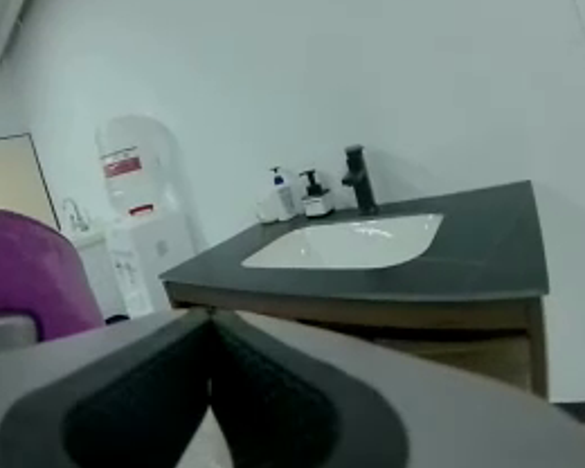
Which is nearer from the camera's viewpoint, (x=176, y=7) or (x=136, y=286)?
(x=176, y=7)

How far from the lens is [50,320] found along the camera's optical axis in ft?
0.489

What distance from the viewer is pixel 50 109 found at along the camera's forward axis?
203.4 centimetres

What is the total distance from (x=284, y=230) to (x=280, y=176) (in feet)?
0.631

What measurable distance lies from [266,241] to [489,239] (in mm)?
577

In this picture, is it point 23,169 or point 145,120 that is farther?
point 23,169

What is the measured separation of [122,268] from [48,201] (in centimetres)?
185.0

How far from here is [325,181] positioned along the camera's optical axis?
1.069 metres

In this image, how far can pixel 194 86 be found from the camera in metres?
1.196

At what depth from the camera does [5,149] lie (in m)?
2.312

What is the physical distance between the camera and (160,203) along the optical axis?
4.750 ft

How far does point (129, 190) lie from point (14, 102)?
2.619 meters

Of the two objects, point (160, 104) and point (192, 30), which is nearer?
point (192, 30)

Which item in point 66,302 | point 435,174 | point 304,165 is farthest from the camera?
point 304,165

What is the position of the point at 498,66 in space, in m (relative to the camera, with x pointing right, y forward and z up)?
(0.506, 0.709, 0.359)

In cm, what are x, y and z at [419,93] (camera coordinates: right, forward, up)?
(34.2, 82.7, 34.4)

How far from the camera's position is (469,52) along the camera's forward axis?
72.6 cm

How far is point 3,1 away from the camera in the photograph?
180.8cm

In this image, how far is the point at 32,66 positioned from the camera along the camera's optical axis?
2.036m

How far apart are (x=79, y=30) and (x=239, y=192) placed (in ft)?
4.921

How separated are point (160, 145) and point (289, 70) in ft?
2.416

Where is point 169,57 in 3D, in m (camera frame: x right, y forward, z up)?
(-0.495, 1.207, 0.729)

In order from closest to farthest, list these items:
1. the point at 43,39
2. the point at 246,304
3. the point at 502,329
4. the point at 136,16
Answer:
the point at 502,329 → the point at 246,304 → the point at 136,16 → the point at 43,39
